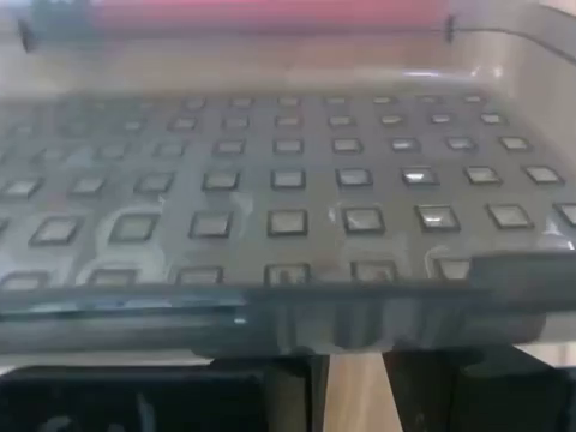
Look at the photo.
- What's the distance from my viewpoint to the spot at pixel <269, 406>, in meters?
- 0.036 m
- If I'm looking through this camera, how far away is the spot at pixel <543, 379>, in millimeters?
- 38 mm
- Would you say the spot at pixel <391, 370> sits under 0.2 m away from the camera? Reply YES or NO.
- YES
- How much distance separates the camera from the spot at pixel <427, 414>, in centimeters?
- 6.8 cm
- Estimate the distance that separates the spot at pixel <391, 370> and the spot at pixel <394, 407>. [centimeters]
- 4.3 cm
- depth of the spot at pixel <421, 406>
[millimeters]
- 71 mm
